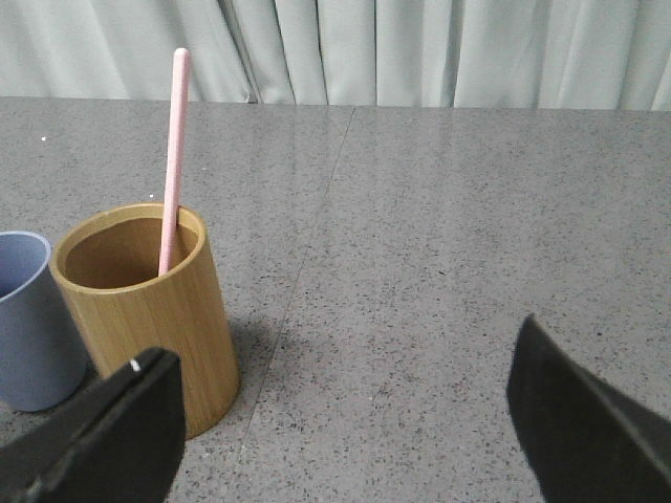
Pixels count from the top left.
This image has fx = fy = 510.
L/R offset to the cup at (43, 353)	left by 18.4 cm
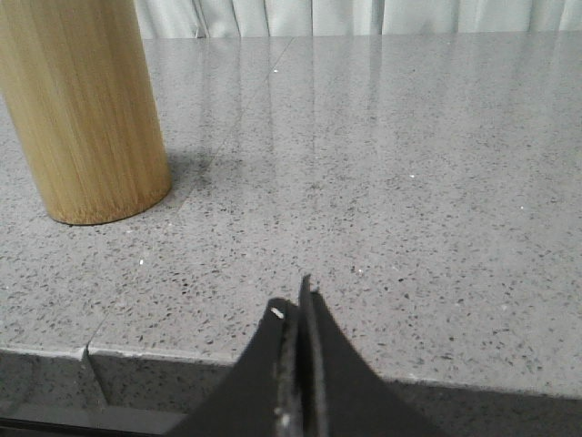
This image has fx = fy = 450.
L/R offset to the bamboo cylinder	left by 11.2 cm
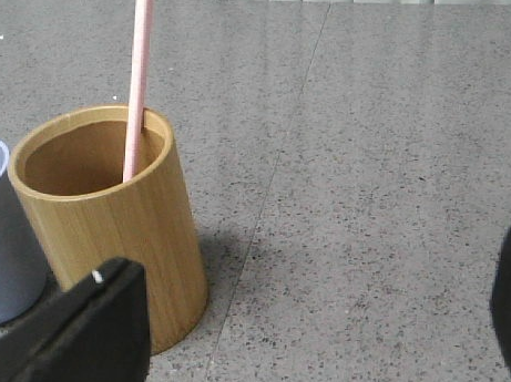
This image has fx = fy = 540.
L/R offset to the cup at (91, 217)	left by 10.5 cm
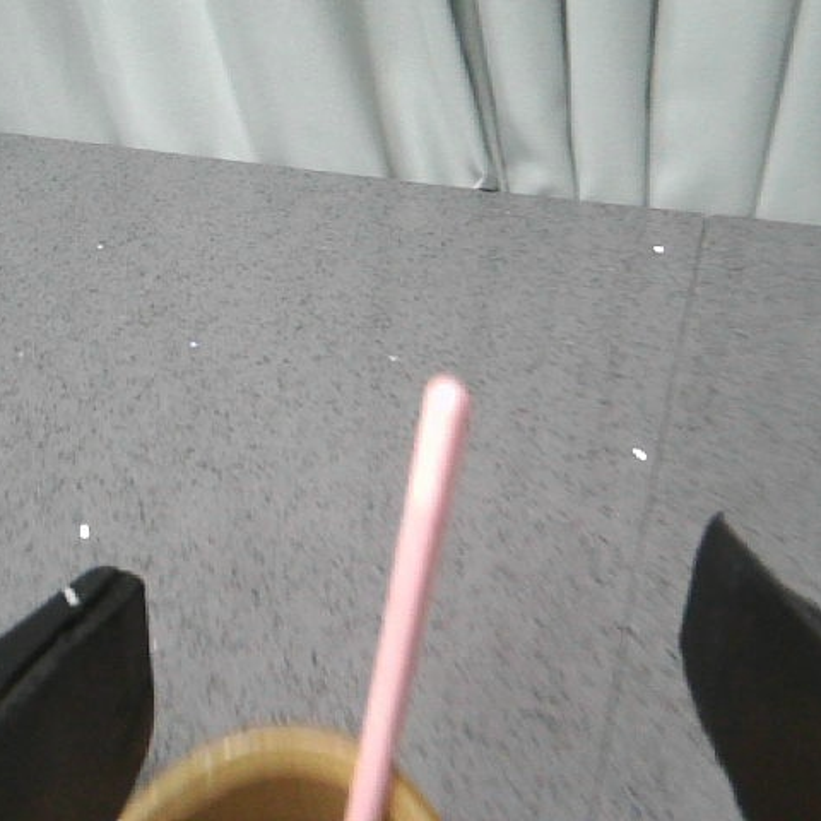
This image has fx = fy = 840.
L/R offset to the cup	left by 3.3 cm
